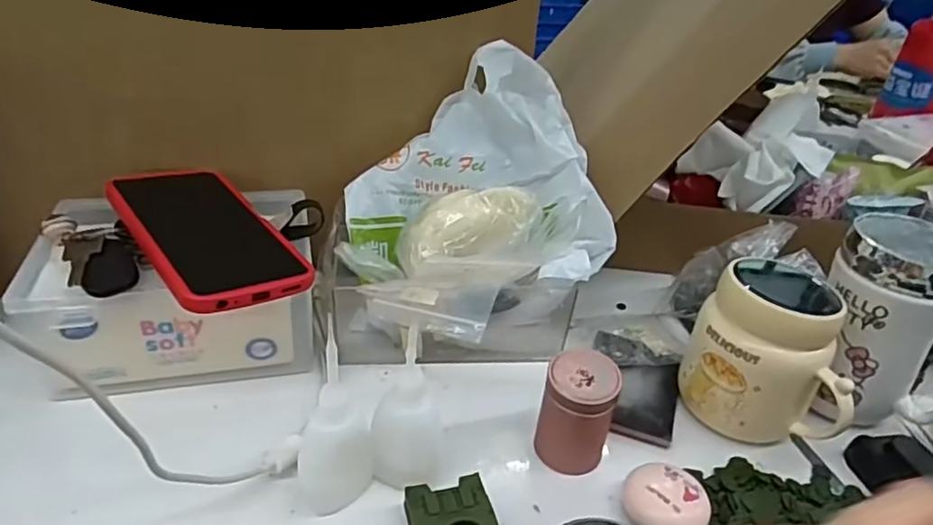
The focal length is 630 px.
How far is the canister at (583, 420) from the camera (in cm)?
39.6
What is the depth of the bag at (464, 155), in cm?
47.9
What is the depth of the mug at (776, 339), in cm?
42.7
